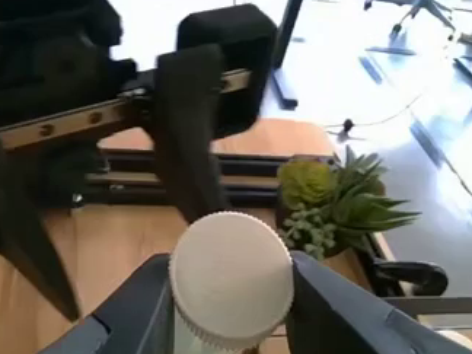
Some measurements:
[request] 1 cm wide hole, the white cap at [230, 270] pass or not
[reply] No.
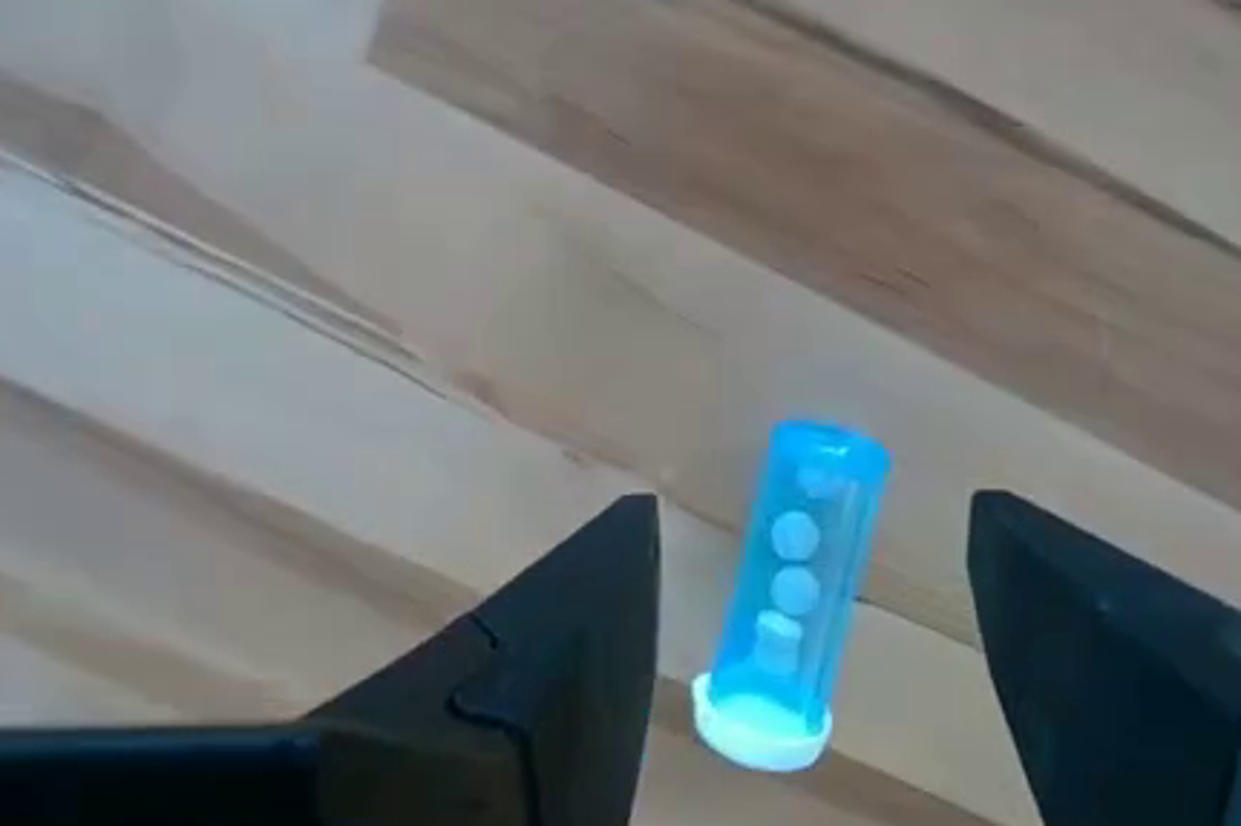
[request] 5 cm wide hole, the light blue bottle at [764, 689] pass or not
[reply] Yes.
